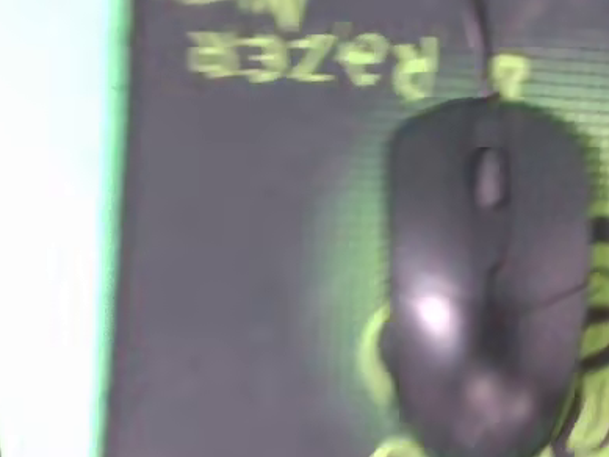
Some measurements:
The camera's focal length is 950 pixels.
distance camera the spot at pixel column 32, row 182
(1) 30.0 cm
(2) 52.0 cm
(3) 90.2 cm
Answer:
1
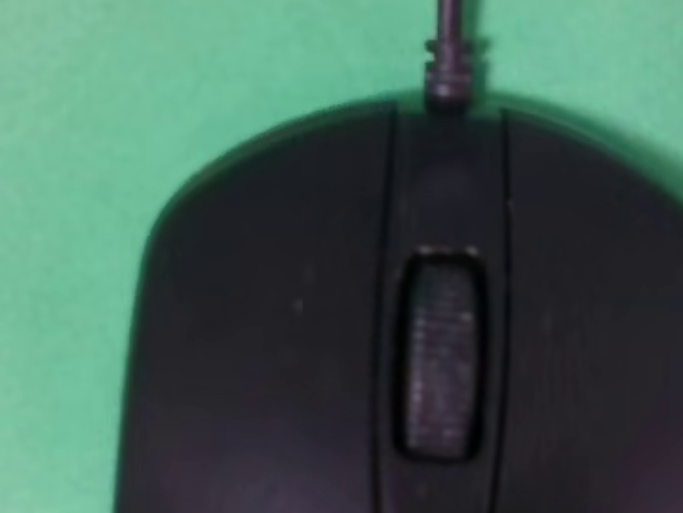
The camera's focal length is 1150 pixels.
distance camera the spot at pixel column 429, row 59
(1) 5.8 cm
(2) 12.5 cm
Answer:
2
